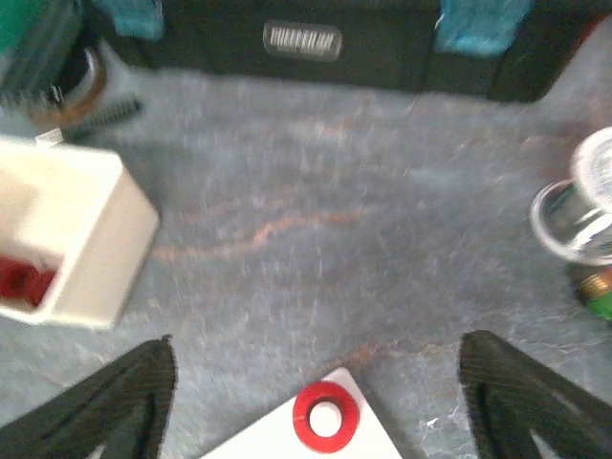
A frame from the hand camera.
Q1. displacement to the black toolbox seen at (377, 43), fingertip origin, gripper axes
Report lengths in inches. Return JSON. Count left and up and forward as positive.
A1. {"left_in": -1.9, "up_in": 2.8, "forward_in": 8.7}

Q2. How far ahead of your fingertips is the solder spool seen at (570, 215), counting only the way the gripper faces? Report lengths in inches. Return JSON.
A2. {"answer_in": 5.6}

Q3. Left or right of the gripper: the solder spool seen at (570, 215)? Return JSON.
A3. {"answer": "right"}

